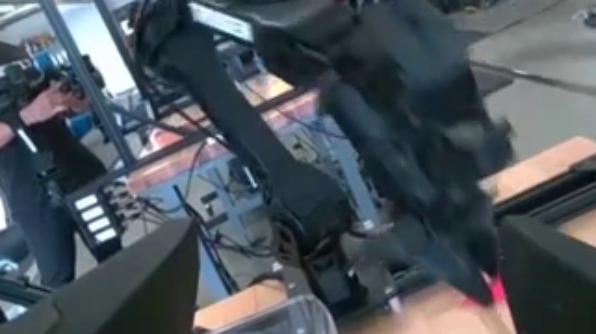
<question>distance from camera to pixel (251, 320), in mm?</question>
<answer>682 millimeters</answer>
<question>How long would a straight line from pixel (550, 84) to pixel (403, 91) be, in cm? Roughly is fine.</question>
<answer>362 centimeters</answer>
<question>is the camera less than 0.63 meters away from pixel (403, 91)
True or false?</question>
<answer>true</answer>
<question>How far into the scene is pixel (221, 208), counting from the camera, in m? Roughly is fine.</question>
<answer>2.85 meters</answer>
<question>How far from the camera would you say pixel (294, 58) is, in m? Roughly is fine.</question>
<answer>0.50 meters</answer>
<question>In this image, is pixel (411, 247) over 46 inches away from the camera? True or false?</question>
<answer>false</answer>
